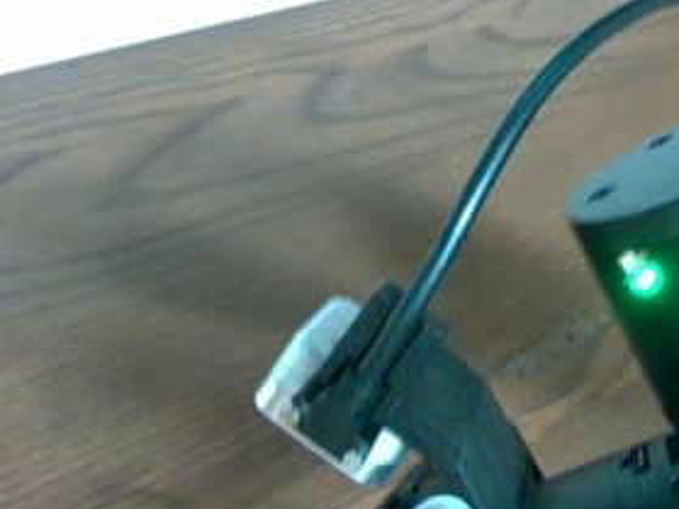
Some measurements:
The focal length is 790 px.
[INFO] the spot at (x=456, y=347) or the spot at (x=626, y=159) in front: The spot at (x=626, y=159)
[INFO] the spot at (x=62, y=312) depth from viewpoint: 43.6 centimeters
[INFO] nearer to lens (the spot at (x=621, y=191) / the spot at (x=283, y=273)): The spot at (x=621, y=191)
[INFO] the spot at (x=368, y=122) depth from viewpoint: 54.1 centimeters
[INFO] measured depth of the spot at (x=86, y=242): 46.0 centimeters
